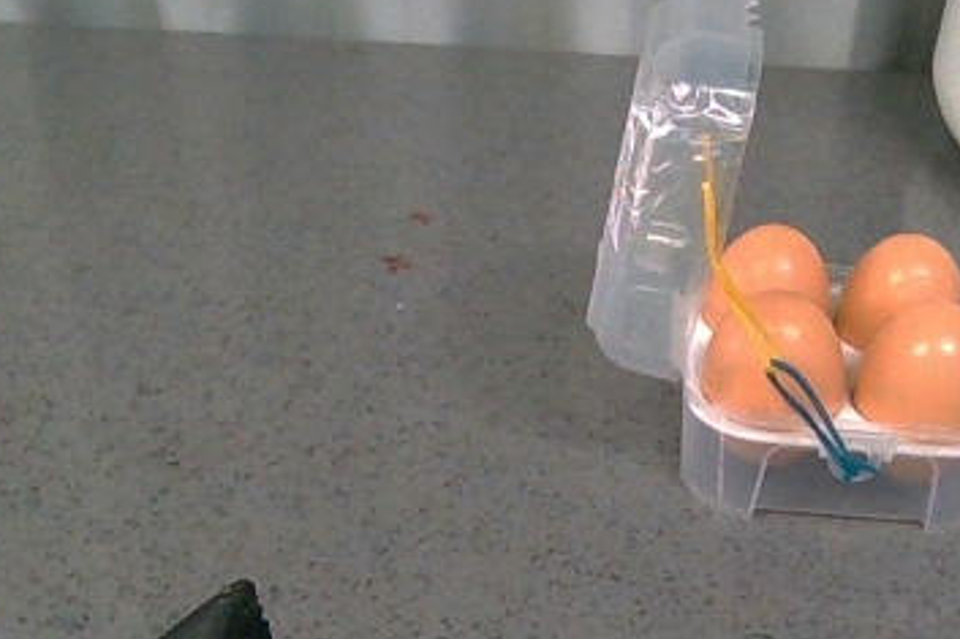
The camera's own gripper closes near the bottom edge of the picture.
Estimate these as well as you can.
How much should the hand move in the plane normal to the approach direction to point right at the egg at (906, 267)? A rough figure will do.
Move 3 in right and 3 in down.

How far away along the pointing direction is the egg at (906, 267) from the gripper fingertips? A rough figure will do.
Approximately 10 in.

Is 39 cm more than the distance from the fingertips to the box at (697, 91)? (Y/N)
Y

